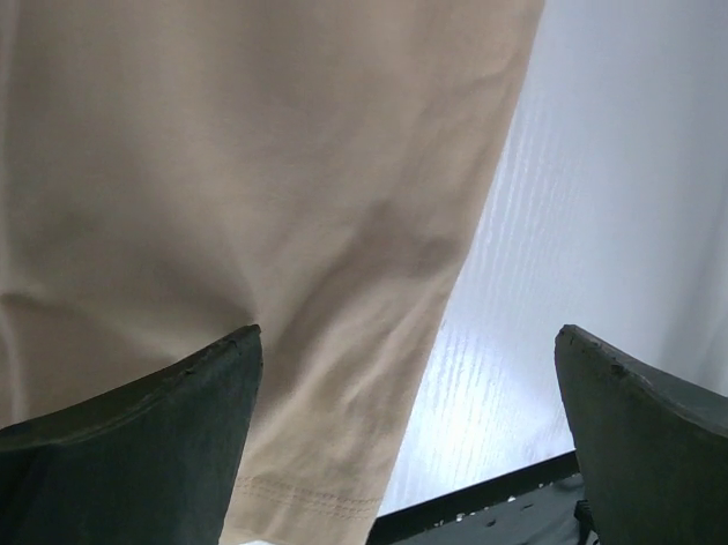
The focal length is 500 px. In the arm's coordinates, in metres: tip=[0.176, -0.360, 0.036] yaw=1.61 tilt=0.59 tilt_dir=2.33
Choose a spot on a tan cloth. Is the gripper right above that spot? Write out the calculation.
Tan cloth: at (206, 162)
Where the gripper would land: (371, 299)
Gap right in the picture ≈ -0.044 m
Gap up in the picture ≈ 0.054 m
Picture right, in the arm's axes = (cos(yaw), sin(yaw)) = (cos(1.61), sin(1.61)) = (-0.039, 0.999)
Picture up, in the arm's axes = (-sin(yaw), cos(yaw)) = (-0.999, -0.039)
Move = gap right × picture right + gap up × picture up = -0.044 × (-0.039, 0.999) + 0.054 × (-0.999, -0.039) = (-0.052, -0.046) m
New position = tip + move = (0.176, -0.360) + (-0.052, -0.046) = (0.124, -0.406) m
Length of the move = √((-0.052)² + (-0.046)²) = 0.069 m
Lined up (within 0.02 m)? 0.069 ≥ 0.02, so no
